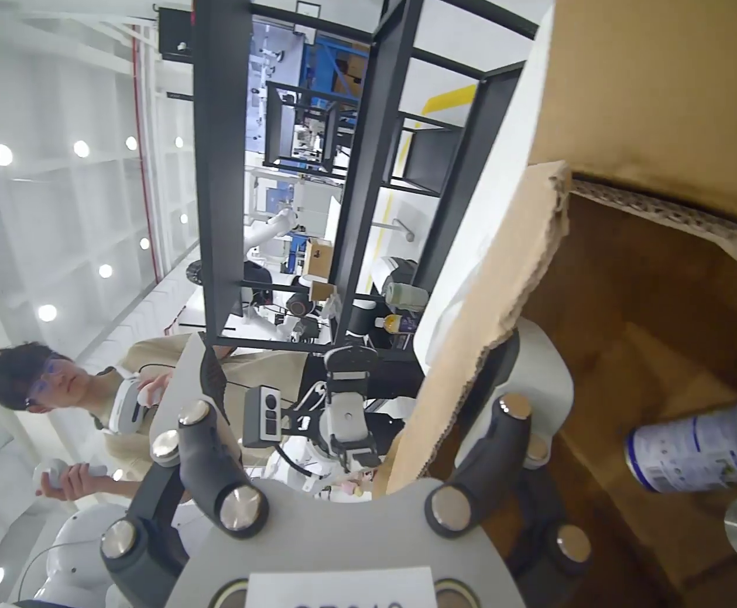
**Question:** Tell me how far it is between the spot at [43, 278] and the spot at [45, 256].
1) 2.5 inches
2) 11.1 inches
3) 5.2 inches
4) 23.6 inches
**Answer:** 2

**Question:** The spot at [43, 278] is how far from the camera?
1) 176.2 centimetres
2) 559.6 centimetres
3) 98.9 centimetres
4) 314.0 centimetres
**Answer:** 4

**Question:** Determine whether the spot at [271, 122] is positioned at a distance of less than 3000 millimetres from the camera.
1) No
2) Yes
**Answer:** 2

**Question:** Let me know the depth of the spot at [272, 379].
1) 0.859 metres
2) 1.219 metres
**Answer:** 1

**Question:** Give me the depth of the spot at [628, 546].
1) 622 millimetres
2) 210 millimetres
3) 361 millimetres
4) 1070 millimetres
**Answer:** 2

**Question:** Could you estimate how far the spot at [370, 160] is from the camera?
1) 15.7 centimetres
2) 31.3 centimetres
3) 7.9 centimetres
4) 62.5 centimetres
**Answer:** 4

